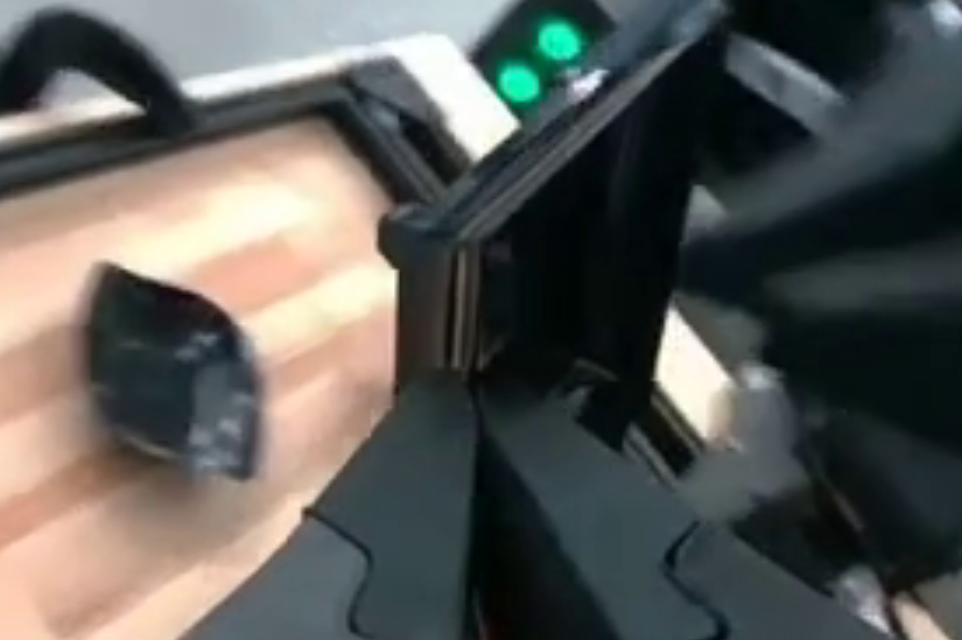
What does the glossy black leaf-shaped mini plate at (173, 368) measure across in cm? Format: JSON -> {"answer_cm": 7.9}
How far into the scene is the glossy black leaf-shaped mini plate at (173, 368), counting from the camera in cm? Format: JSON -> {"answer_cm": 48.9}
